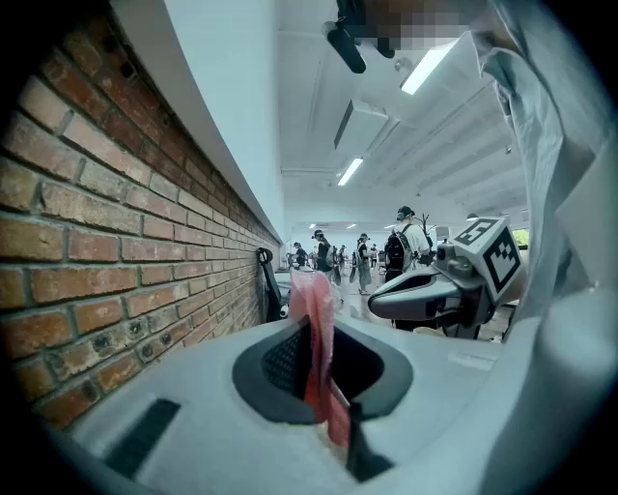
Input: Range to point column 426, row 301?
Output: It's 13.1 centimetres away.
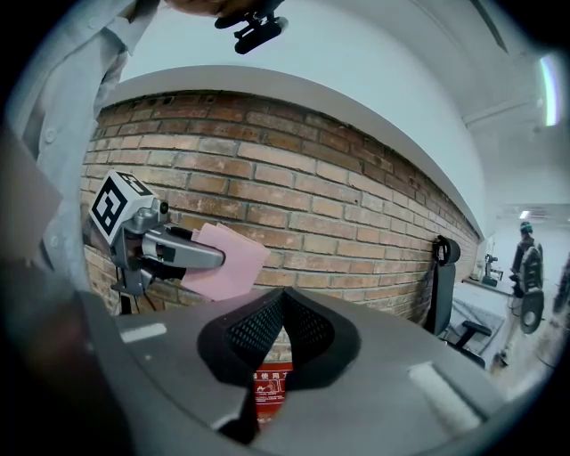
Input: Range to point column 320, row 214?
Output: It's 41.0 centimetres away.
